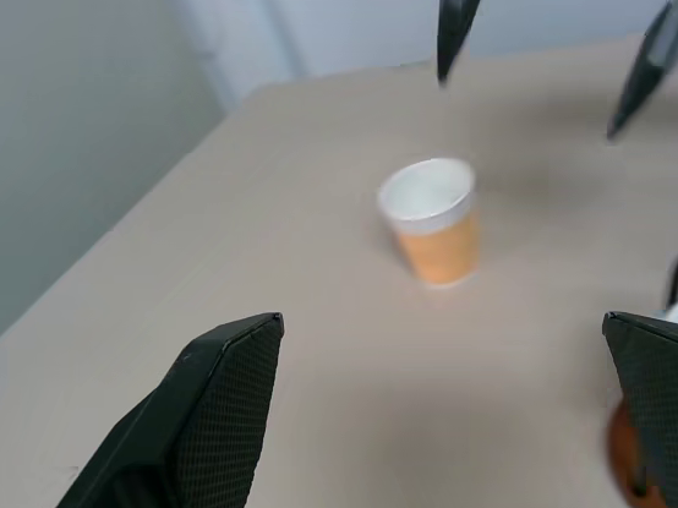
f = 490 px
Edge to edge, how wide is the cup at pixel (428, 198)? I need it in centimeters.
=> 6.2
